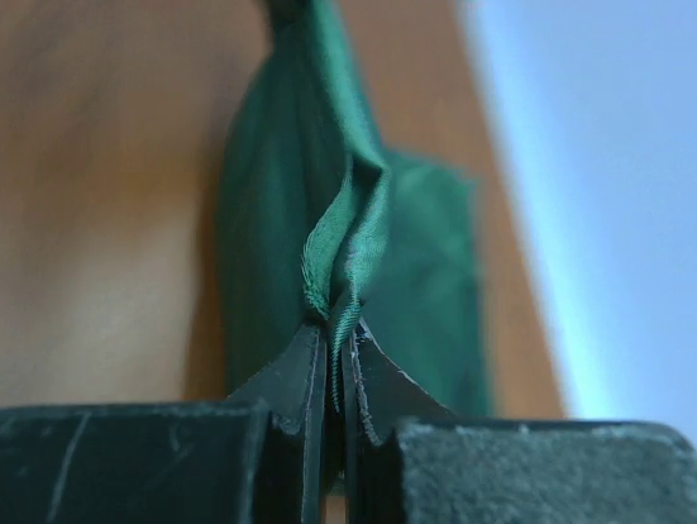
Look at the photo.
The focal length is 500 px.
Question: How far back from the lens is the point at <49, 32>? Roughly is fine.
Answer: 251 millimeters

Question: Camera-to-point at <187, 37> range? Roughly is fine.
Answer: 296 millimeters

Question: Say the depth of the point at <117, 203>. Roughly is fine.
Answer: 233 millimeters

Question: Tell me the distance from the camera to the point at <328, 339>. Roughly is fine.
Answer: 116 millimeters

